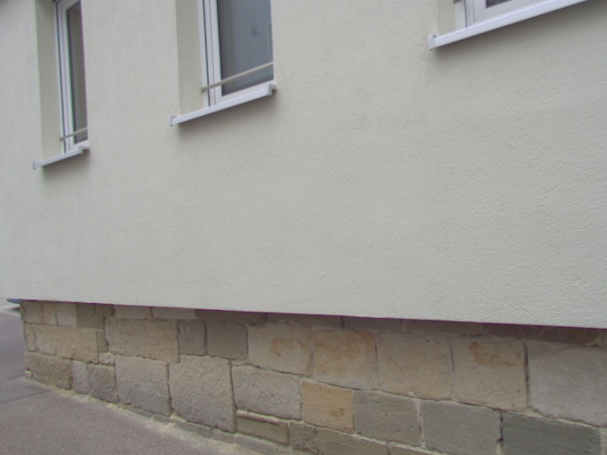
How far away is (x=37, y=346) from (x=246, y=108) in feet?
54.6

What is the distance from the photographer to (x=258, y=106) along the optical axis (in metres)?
2.92

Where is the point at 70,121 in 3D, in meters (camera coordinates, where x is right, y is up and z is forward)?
(-2.11, 0.93, 4.76)

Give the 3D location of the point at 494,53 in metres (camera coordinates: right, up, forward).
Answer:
(0.76, 0.68, 2.11)

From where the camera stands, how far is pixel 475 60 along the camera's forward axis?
215cm

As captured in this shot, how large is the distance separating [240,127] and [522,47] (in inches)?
60.9

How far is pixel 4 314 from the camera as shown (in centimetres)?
1030

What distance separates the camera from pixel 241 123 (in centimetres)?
301

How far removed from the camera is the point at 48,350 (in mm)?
16922

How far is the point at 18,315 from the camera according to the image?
1014 centimetres

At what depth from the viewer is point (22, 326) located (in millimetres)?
8851

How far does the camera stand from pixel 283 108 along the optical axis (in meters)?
2.80

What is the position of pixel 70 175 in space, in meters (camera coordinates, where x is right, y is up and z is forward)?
(-1.92, 0.41, 4.31)

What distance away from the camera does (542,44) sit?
199 cm
